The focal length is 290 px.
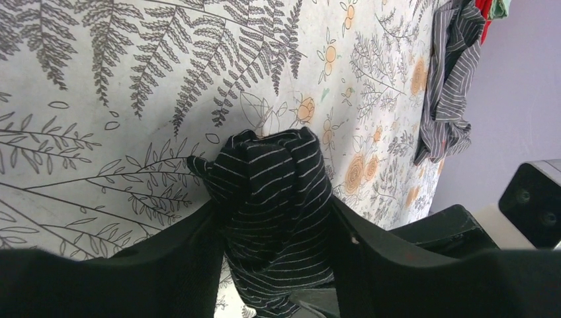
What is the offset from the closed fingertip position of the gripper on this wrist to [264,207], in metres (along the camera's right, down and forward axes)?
(-0.004, -0.001, -0.041)

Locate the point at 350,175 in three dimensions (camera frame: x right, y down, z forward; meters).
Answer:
(0.067, 0.013, 0.276)

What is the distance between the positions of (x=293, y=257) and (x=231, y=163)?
48mm

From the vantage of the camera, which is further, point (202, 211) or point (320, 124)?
point (320, 124)

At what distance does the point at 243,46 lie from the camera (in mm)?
139

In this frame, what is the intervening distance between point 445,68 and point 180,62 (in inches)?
16.39

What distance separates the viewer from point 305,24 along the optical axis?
17.0 centimetres

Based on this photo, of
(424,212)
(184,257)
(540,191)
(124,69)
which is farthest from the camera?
(424,212)

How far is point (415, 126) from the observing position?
405 mm

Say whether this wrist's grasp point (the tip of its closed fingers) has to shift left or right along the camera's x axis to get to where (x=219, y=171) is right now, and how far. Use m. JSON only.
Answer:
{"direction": "left", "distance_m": 0.022}

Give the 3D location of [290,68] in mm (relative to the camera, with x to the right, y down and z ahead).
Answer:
(5, -56, 169)

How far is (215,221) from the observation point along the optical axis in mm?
113

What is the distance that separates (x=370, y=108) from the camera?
27.1cm

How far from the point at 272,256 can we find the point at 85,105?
0.09m

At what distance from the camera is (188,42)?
0.12 meters

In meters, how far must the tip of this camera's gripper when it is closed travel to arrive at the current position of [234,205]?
0.04

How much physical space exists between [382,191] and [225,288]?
25.1 centimetres

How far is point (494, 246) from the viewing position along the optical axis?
0.566 feet

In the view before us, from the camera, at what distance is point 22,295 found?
3.3 cm

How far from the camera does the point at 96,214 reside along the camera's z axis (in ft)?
0.35

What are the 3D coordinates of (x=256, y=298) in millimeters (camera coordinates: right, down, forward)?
(-13, 68, 142)

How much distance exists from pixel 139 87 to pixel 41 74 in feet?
0.10

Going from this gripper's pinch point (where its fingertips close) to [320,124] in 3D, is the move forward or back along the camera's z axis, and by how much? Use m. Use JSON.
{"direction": "forward", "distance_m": 0.062}

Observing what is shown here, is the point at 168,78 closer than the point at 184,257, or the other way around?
the point at 184,257

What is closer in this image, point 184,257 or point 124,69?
point 184,257

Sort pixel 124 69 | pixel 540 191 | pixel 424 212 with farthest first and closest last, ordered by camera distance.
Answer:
pixel 424 212 > pixel 540 191 > pixel 124 69

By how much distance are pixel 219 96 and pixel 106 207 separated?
2.67 inches
